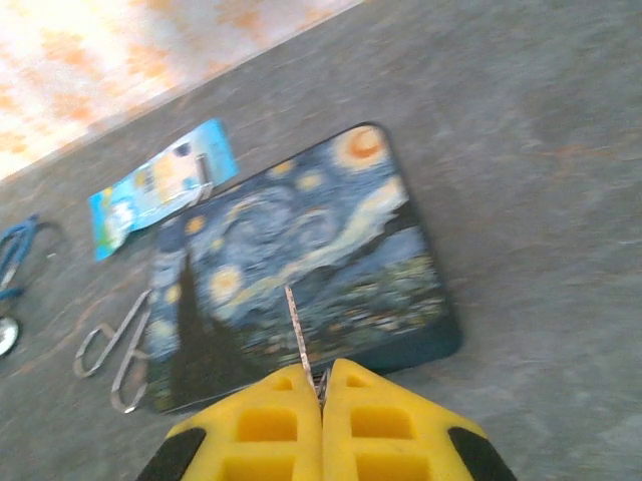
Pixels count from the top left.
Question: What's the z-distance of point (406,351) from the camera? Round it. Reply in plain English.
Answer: In camera coordinates, point (406,351) has a depth of 19 cm.

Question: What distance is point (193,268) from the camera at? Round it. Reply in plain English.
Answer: Point (193,268) appears at a camera distance of 24 cm.

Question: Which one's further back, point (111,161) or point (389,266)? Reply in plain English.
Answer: From the camera's viewpoint, the farther of point (111,161) and point (389,266) is point (111,161).

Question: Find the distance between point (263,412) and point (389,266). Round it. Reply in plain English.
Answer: From point (263,412) to point (389,266) it is 12 cm.

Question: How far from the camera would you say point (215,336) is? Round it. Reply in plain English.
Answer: The distance from the camera to point (215,336) is 21 cm.

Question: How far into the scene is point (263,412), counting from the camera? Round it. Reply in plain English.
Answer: The camera sees point (263,412) at a depth of 7 cm.

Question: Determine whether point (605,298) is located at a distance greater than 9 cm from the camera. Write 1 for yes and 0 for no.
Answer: 1

